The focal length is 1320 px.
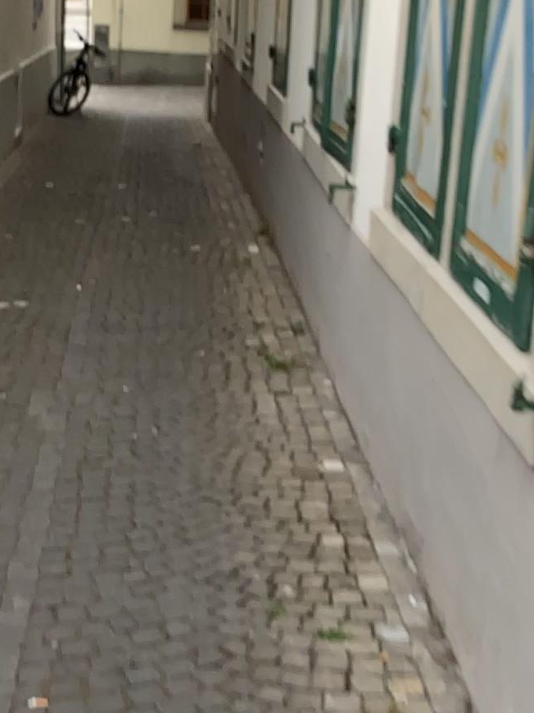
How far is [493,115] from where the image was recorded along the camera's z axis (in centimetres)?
289

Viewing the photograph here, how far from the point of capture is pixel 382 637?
10.2 ft

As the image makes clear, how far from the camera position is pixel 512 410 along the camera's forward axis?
256cm

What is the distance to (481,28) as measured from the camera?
3.03 meters

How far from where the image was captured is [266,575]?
11.4ft

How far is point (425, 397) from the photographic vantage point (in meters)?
3.42

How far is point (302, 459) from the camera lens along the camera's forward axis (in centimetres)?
436

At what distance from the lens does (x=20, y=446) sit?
4349 millimetres

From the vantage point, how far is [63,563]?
350 cm
